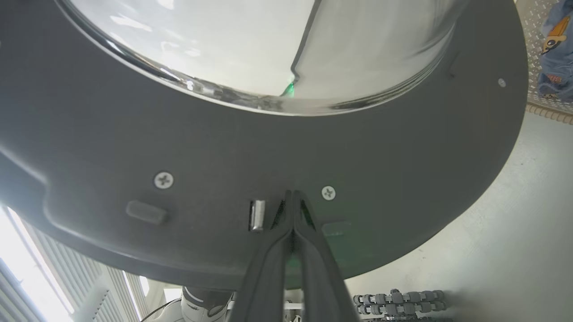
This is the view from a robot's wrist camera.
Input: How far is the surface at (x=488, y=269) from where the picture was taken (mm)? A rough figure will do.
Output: Roughly 389 millimeters.
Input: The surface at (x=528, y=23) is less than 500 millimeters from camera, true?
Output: Yes
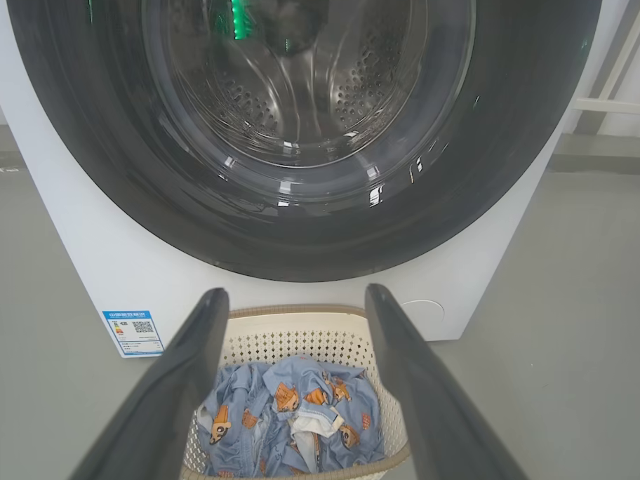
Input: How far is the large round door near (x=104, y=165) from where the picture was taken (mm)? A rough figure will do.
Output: Roughly 318 millimeters.
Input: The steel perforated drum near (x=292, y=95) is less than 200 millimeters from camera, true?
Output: No
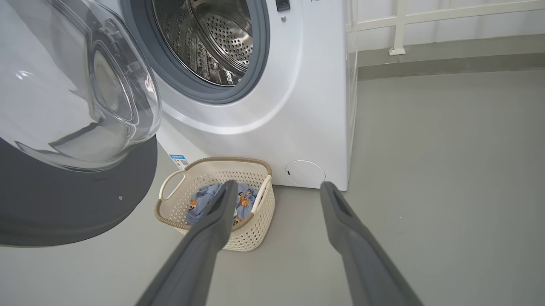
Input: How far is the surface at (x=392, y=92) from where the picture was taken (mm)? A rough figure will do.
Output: Roughly 908 millimeters.
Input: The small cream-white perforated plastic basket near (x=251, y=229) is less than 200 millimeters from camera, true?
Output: No
